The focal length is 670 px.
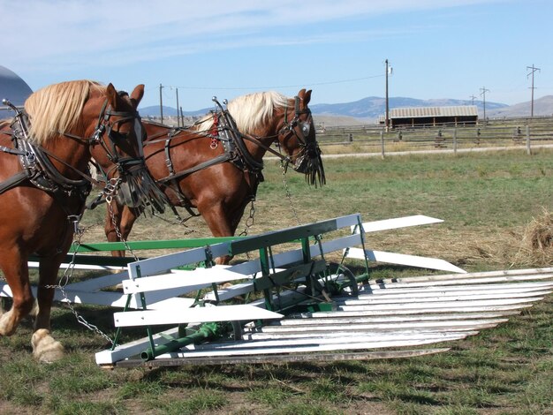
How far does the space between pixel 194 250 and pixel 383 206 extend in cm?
1003

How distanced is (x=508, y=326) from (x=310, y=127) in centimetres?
307

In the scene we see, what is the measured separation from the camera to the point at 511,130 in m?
48.0

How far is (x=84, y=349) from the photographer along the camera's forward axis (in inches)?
219

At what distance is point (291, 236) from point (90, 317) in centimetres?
248

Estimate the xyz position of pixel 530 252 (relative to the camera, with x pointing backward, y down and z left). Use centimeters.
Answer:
(-857, 58, -323)

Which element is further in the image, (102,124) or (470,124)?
(470,124)

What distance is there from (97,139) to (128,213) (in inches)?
142

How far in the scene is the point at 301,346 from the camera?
4277mm

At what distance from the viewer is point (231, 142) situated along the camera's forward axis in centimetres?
723

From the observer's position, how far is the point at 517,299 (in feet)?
16.3

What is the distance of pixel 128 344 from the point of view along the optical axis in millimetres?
4605

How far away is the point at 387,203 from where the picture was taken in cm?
1484

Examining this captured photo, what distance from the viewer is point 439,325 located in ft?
14.0

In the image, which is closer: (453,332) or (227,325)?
(453,332)

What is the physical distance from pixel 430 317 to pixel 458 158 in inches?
1015

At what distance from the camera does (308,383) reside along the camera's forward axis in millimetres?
4406

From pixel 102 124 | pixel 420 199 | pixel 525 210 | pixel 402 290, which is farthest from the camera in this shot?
pixel 420 199

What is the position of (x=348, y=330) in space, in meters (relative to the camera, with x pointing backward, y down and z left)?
(-4.56, 0.83, -0.49)

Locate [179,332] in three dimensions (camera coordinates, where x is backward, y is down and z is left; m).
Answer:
(-4.95, 0.92, 0.71)

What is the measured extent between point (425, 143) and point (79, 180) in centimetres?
3964

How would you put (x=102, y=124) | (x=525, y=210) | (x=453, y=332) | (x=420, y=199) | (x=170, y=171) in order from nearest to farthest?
(x=453, y=332) → (x=102, y=124) → (x=170, y=171) → (x=525, y=210) → (x=420, y=199)

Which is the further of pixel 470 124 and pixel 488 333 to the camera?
pixel 470 124
